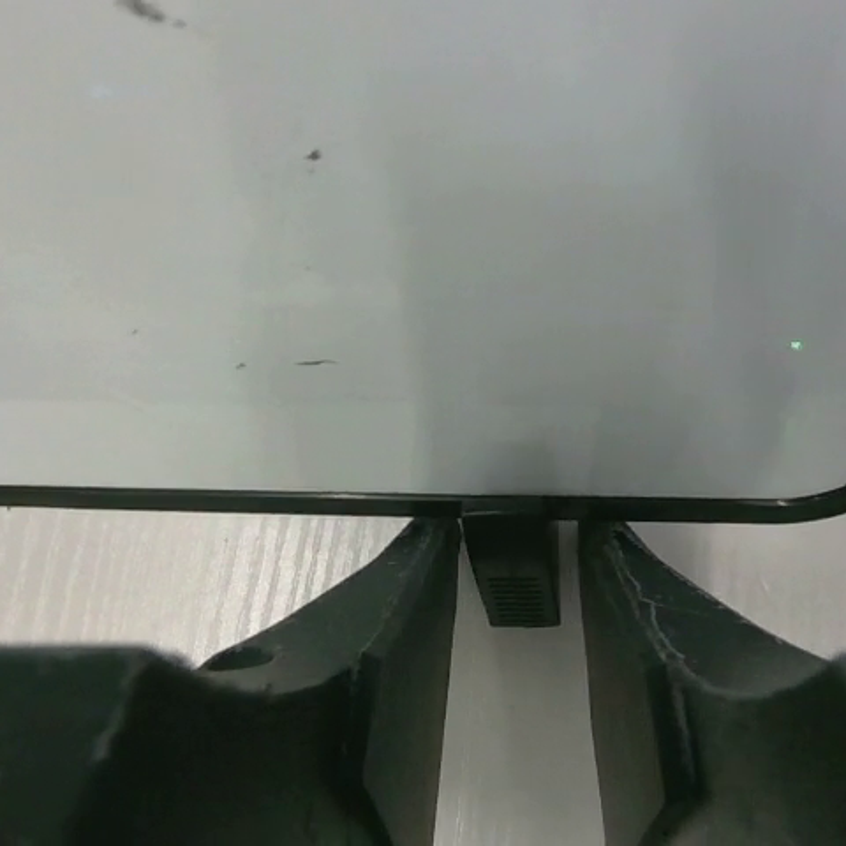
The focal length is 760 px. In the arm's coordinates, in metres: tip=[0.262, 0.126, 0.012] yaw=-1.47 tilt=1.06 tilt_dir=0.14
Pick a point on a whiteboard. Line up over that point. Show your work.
Whiteboard: at (453, 247)
Going straight down, the gripper lands at: (516, 511)
Gap right in the picture ≈ -0.001 m
Gap up in the picture ≈ 0.027 m
Picture right, in the arm's axes = (cos(yaw), sin(yaw)) = (cos(-1.47), sin(-1.47)) = (0.101, -0.995)
Picture up, in the arm's axes = (-sin(yaw), cos(yaw)) = (0.995, 0.101)
Move = gap right · picture right + gap up · picture up = -0.001 · (0.101, -0.995) + 0.027 · (0.995, 0.101) = (0.027, 0.004) m
Target = tip + move = (0.262, 0.126) + (0.027, 0.004) = (0.289, 0.130) m
Length of the move = √(0.027² + 0.004²) = 0.027 m
Lined up before moving (within 0.02 m)? 0.027 ≥ 0.02, so no
